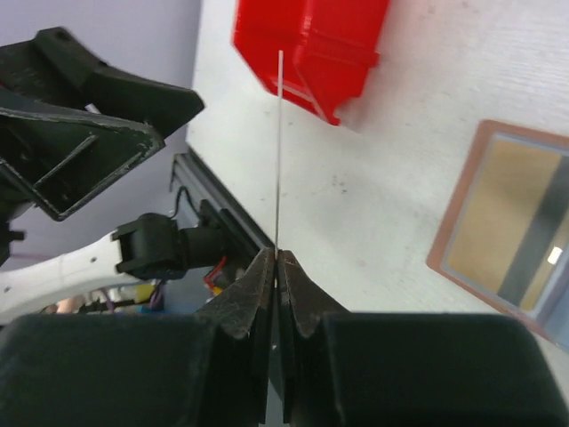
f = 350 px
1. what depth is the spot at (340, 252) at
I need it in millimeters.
331
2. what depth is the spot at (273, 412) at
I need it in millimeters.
444
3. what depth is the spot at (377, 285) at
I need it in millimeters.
296
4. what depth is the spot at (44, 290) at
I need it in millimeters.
458
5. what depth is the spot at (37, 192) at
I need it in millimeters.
195
